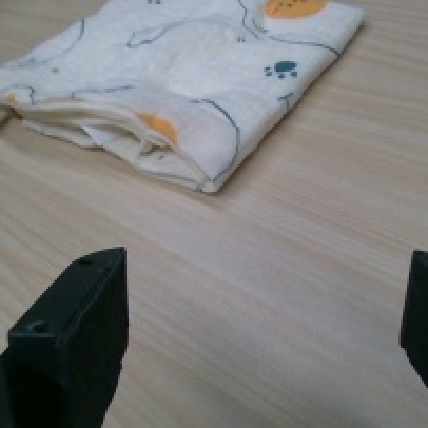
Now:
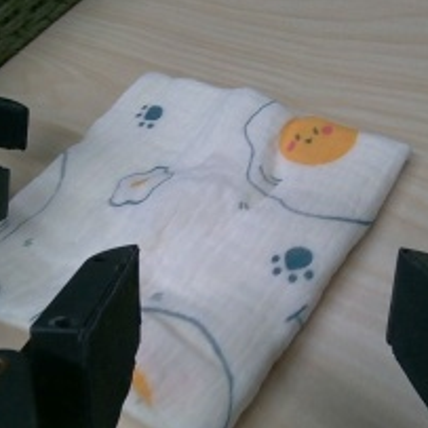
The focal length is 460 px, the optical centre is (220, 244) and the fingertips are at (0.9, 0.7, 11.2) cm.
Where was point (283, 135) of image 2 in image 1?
[269, 5]
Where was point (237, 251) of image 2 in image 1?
[236, 66]
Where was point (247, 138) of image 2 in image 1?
[241, 3]
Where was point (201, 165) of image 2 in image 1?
[205, 18]
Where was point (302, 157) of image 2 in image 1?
[285, 14]
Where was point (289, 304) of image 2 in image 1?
[280, 91]
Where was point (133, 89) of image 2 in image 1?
out of view
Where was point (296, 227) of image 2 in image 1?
[282, 50]
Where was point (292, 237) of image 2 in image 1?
[279, 55]
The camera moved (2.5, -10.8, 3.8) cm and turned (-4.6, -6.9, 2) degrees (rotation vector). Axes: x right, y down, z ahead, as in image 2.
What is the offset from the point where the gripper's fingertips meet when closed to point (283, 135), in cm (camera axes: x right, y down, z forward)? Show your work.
In image 1: (269, 5)
Lens distortion: small
Corrected for the turn = (269, 5) rotated by (4.6, 6.9, -2) degrees = (320, -52)
Disparity in y = -52 − 135 = -187 px
Pixels from centre = -52 − 244 = -296 px
Depth = (focal length × move down − pixels from centre × move ahead) / disparity = (460 × (-10.8) − (-296) × 3.8) / (-187) = (-4968 − (-1124.8)) / (-187) = -3843.2 / (-187) = 20.6 cm
Right of the camera = (x − centre x) × depth / focal length = (283 − 220) × 20.6 / 460 = 2.8 cm
Down from the camera = (y − centre y) × depth / focal length = (135 − 244) × 20.6 / 460 = -4.9 cm
From the fingertips = (right, down, depth) − fingertips = (2.8, -4.9, 20.6) − (0.9, 0.7, 11.2) = (1.9, -5.6, 9.4) cm
Between the fingers? no
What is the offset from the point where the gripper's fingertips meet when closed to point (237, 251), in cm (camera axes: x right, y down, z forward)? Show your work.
In image 1: (236, 66)
Lens distortion: small
Corrected for the turn = (236, 66) rotated by (4.6, 6.9, -2) degrees = (286, 18)
Disparity in y = 18 − 251 = -233 px
Pixels from centre = 18 − 244 = -226 px
Depth = (focal length × move down − pixels from centre × move ahead) / disparity = (460 × (-10.8) − (-226) × 3.8) / (-233) = (-4968 − (-858.8)) / (-233) = -4109.2 / (-233) = 17.6 cm
Right of the camera = (x − centre x) × depth / focal length = (237 − 220) × 17.6 / 460 = 0.7 cm
Down from the camera = (y − centre y) × depth / focal length = (251 − 244) × 17.6 / 460 = 0.3 cm
From the fingertips = (right, down, depth) − fingertips = (0.7, 0.3, 17.6) − (0.9, 0.7, 11.2) = (-0.2, -0.4, 6.4) cm
Between the fingers? no
